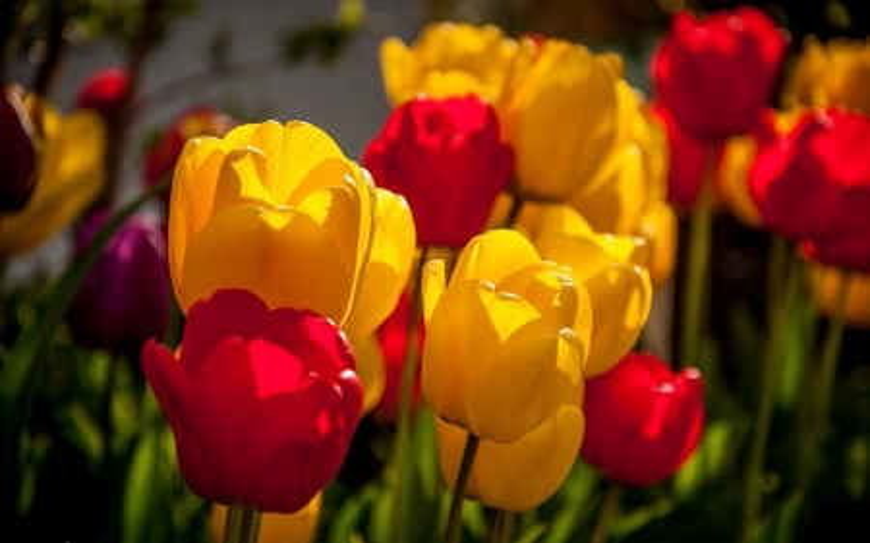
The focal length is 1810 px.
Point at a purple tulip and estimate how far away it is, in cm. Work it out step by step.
Location: (122, 286)
Opposite edges: (111, 350), (138, 215)
Apparent span = sqrt((138 - 111)**2 + (350 - 215)**2) = 138 px
True span ~ 5.7 cm
Distance = focal length * true span / apparent span = 1810 * 5.7 / 138 = 74.8 cm
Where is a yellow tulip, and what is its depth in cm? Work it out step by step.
Location: (501, 337)
Opposite edges: (495, 441), (511, 230)
Apparent span = sqrt((511 - 495)**2 + (441 - 230)**2) = 212 px
True span ~ 6.4 cm
Distance = focal length * true span / apparent span = 1810 * 6.4 / 212 = 54.6 cm
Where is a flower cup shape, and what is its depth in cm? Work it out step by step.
Location: (256, 400)
Opposite edges: (203, 300), (308, 501)
Apparent span = sqrt((308 - 203)**2 + (501 - 300)**2) = 227 px
True span ~ 6.2 cm
Distance = focal length * true span / apparent span = 1810 * 6.2 / 227 = 49.4 cm
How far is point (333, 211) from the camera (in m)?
0.511
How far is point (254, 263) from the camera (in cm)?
51.5
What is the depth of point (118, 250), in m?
0.758
